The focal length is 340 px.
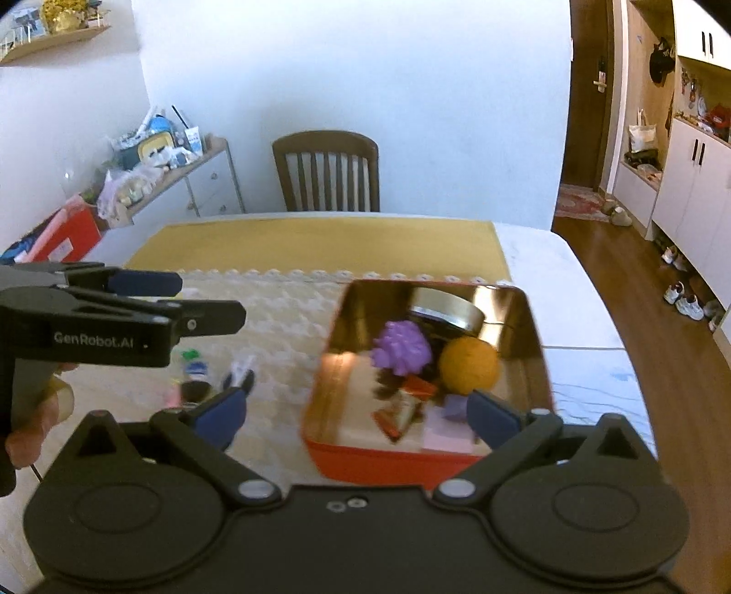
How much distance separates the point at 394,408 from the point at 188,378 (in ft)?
0.700

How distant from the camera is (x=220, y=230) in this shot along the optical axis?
23.67 inches

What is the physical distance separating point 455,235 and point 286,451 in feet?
1.308

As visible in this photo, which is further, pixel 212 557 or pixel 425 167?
pixel 425 167

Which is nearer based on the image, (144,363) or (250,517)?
(250,517)

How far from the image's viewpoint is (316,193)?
1.242 m

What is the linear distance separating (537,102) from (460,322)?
42.99 inches

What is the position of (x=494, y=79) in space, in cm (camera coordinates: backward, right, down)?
(-87.2, 45.5, -78.2)

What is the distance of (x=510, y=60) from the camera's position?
810 millimetres

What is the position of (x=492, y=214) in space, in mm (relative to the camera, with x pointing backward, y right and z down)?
(-1223, 527, -384)

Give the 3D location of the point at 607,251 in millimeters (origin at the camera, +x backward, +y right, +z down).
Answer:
(-1742, 1616, -398)

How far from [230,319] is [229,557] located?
0.149 meters

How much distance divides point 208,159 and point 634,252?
250.4 centimetres

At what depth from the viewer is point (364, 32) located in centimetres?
83.3

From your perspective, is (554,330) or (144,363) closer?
(144,363)

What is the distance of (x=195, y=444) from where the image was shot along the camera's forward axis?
67 mm

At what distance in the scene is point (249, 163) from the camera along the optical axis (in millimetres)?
1218

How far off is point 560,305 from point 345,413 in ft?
0.976

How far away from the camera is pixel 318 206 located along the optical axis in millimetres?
1271

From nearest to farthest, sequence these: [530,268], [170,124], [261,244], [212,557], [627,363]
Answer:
[212,557] → [627,363] → [530,268] → [261,244] → [170,124]

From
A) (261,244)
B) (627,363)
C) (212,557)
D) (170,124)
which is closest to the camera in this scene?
(212,557)

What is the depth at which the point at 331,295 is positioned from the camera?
0.425 meters

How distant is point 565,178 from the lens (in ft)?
7.770
